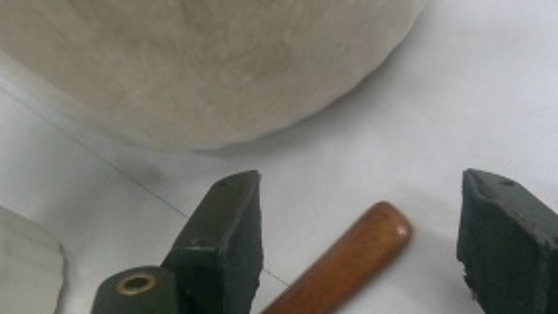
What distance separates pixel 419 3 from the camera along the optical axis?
5.62 inches

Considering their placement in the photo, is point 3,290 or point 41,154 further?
point 41,154

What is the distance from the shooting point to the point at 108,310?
0.209ft

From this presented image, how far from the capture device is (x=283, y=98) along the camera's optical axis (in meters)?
0.13

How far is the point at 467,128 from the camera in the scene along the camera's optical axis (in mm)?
139

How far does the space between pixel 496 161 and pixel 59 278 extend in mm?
155

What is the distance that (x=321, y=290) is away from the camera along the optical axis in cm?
12.4

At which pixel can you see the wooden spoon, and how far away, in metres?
(303, 296), 0.125 metres

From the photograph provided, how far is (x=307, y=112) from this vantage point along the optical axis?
144 mm

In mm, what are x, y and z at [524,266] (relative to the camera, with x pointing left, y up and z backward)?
(-41, -18, -69)

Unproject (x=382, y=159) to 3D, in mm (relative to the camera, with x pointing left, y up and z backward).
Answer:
(-35, -1, -145)

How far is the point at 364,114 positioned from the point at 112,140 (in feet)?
0.37

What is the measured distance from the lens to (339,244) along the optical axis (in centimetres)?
13.0

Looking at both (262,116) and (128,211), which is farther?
(128,211)

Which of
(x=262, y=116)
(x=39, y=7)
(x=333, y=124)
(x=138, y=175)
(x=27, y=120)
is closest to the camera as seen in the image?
(x=39, y=7)

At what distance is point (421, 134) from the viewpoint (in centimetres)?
14.4

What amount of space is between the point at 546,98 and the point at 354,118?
0.06m

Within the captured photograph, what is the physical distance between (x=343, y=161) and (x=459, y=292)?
0.06 m
